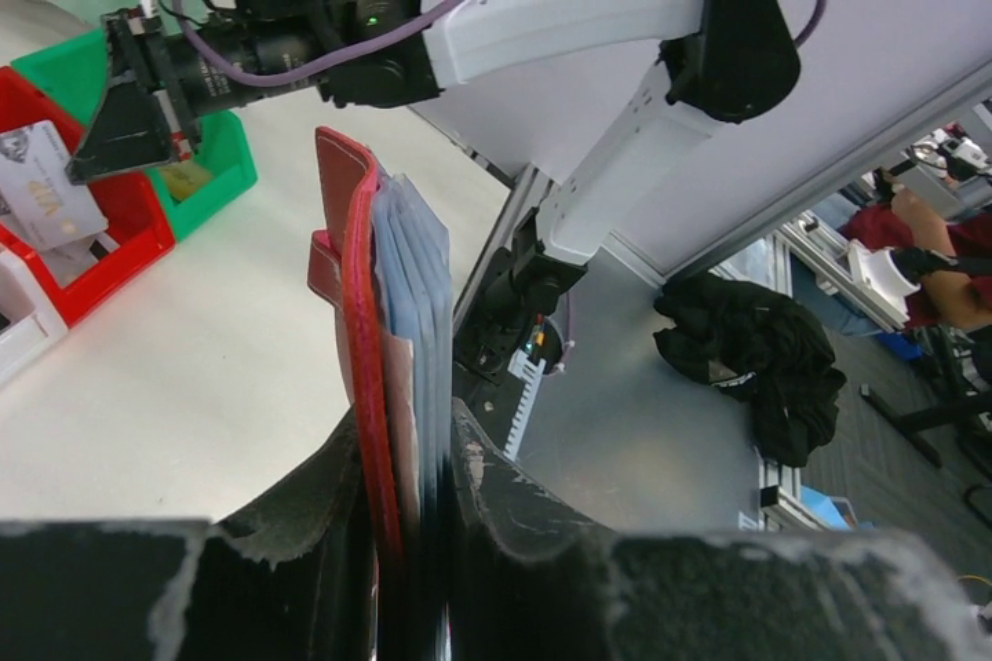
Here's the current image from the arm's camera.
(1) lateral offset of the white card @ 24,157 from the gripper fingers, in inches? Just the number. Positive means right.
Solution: -11.5
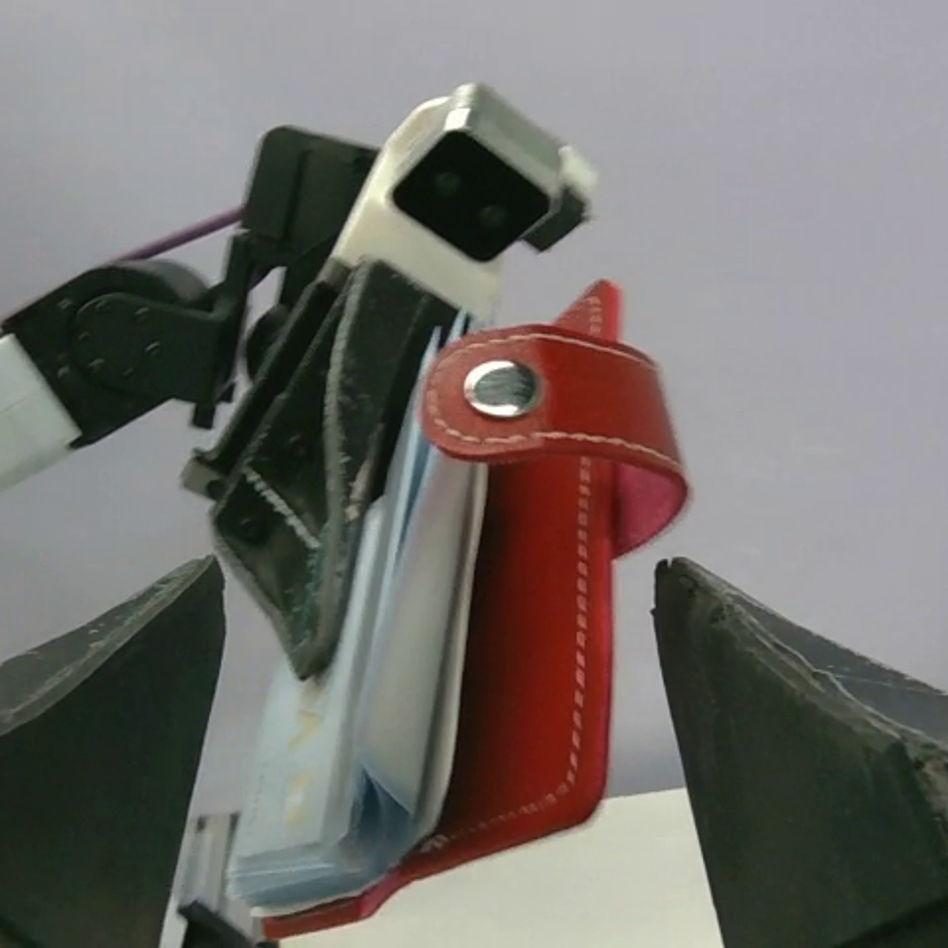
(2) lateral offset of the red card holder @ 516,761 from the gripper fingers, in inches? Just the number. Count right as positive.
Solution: +0.5
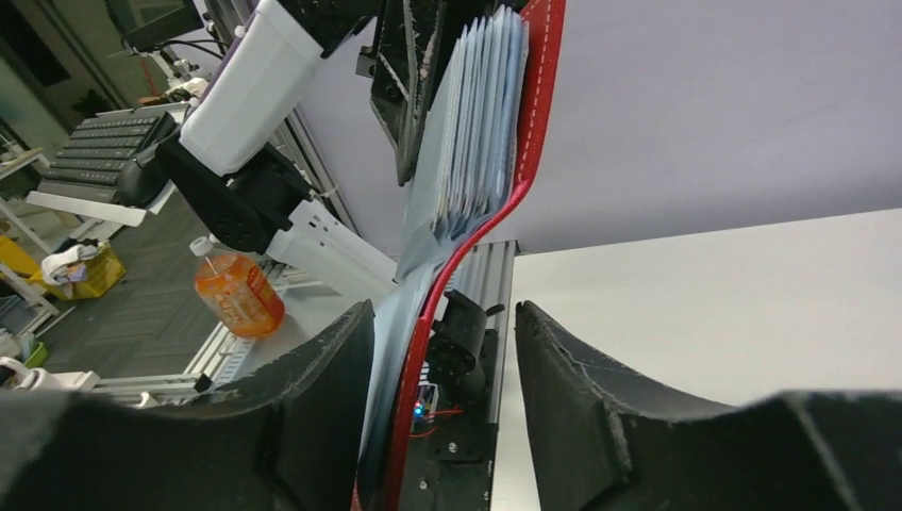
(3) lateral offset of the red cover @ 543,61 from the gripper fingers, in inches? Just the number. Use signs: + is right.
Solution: +1.1
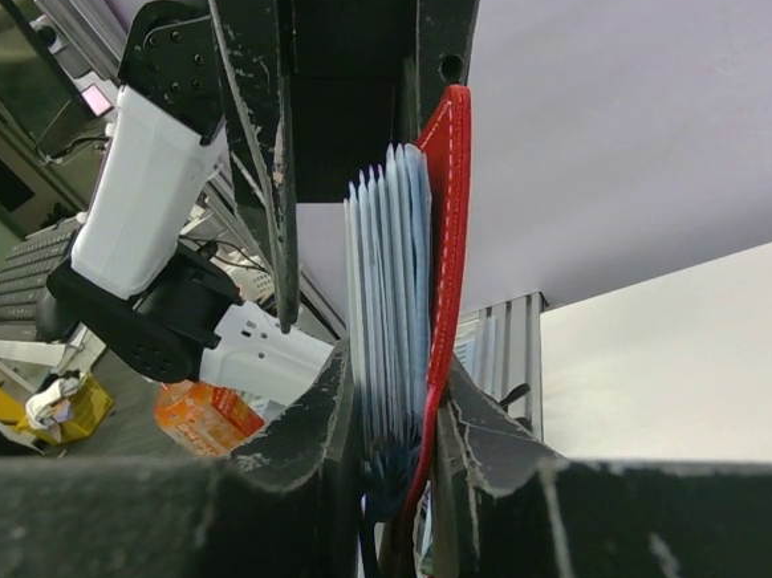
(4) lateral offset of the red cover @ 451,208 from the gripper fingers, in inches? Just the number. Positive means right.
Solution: +0.4
